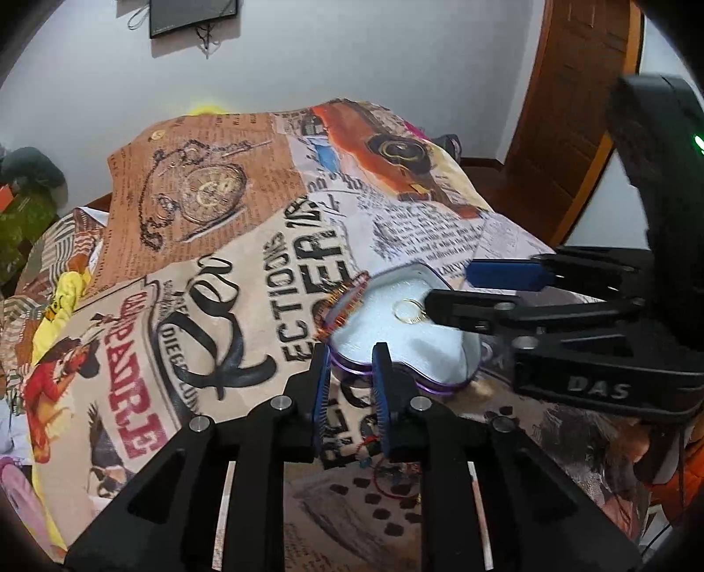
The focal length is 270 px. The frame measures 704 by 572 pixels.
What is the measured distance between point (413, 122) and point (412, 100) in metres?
0.155

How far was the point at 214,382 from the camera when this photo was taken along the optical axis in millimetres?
154

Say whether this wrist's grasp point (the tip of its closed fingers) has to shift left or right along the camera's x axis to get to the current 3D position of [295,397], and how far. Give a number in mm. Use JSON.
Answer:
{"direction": "left", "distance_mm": 17}

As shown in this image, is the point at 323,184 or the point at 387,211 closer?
the point at 387,211

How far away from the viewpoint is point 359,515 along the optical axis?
0.342ft

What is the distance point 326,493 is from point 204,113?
139.7cm

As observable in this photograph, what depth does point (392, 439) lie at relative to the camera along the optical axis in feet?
0.213

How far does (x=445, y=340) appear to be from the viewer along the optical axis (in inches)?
6.58

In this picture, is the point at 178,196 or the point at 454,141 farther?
the point at 454,141

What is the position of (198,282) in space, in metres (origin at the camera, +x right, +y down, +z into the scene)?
(-0.144, -0.001, 0.224)

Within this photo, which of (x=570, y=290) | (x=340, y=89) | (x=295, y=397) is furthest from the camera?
(x=340, y=89)

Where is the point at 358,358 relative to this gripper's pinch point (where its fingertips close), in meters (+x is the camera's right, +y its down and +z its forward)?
(0.004, 0.009, 0.023)

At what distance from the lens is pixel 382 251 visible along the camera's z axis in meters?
0.247

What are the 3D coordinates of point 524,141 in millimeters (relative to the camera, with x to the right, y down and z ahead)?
(1264, -1043, 1491)

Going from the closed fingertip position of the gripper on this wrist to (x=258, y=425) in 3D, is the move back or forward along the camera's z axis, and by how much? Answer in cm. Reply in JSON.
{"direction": "back", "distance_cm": 7.0}

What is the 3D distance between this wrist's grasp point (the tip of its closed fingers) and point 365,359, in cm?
2.5

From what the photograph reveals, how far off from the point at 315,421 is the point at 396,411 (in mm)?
25

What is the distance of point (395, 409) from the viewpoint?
76 millimetres

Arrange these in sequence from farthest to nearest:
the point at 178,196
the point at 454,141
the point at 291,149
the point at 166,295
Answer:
the point at 454,141, the point at 291,149, the point at 178,196, the point at 166,295

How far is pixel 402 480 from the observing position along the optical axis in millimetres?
121

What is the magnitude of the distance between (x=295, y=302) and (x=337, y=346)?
5.8 cm

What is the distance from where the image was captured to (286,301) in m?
0.198

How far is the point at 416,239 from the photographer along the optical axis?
0.848 feet

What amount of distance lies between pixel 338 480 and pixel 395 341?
0.297 feet

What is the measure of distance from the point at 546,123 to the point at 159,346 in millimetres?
2163

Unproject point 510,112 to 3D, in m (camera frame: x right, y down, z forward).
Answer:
(1.195, -1.297, 1.482)
